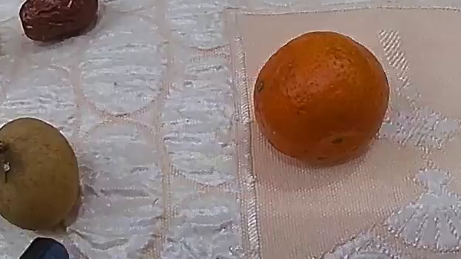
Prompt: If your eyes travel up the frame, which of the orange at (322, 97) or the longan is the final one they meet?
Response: The orange

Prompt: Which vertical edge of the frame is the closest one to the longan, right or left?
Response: Left

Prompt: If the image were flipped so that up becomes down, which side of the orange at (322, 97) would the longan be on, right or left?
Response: Left

